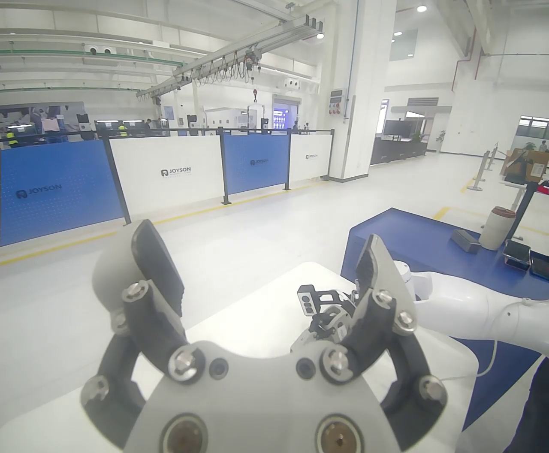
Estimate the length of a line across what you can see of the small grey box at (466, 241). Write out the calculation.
Actual span ≈ 10.6 cm
Endpoints: (453, 231), (477, 250)
Span in pixels = sqrt((477 - 453)^2 + (250 - 231)^2) = 31 px
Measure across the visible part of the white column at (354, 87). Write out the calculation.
Actual span ≈ 104.9 cm
Endpoints: (331, 84), (383, 92)
Span in pixels = sqrt((383 - 331)^2 + (92 - 84)^2) = 53 px
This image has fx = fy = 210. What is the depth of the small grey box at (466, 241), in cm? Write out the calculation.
Depth = focal length * actual span / span in pixels = 210 * 10.6 / 31 = 71.8 cm
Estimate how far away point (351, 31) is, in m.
3.406
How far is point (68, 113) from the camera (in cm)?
369.8
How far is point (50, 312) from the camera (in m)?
1.453
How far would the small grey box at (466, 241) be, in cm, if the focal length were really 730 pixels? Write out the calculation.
Depth = focal length * actual span / span in pixels = 730 * 10.6 / 31 = 249.6 cm
